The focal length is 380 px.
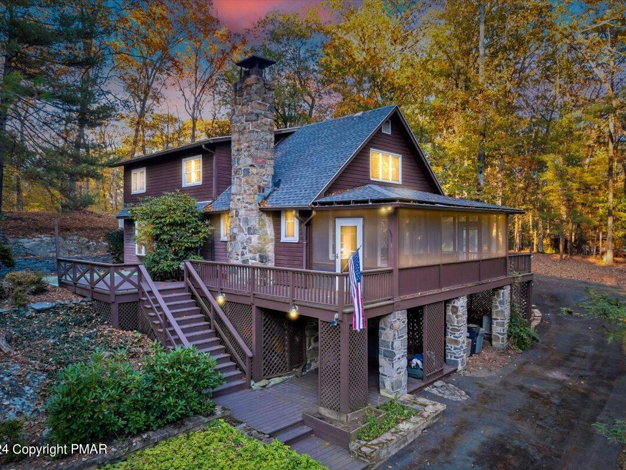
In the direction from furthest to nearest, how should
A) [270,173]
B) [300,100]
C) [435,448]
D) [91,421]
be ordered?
[300,100]
[270,173]
[435,448]
[91,421]

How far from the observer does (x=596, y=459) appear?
7.99 metres

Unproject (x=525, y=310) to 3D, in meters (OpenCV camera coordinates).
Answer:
(9.76, 3.46, 17.42)

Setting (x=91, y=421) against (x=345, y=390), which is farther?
(x=345, y=390)

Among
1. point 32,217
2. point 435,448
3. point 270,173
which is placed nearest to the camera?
point 435,448

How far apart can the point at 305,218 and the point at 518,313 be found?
32.8ft

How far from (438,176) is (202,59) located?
2170cm

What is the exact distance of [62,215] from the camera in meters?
26.5

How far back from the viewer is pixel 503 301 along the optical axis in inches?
615

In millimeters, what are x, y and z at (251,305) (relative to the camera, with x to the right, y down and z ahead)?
(-1884, 2142, 11766)

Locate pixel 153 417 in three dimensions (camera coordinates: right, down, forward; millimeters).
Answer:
(-3188, 3651, 7740)

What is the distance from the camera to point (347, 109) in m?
29.8

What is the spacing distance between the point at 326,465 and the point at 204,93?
32109 millimetres

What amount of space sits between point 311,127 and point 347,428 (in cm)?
1388

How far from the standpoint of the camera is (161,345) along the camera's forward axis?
36.9ft

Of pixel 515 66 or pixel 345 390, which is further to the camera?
pixel 515 66

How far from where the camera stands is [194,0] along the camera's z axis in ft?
97.1

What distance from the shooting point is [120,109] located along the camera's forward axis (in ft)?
80.8

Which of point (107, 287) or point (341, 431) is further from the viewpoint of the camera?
point (107, 287)

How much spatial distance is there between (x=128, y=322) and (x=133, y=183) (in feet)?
34.6

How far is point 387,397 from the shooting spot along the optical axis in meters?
10.6

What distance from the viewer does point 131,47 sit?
2927cm

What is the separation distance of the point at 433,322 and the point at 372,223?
3799 mm
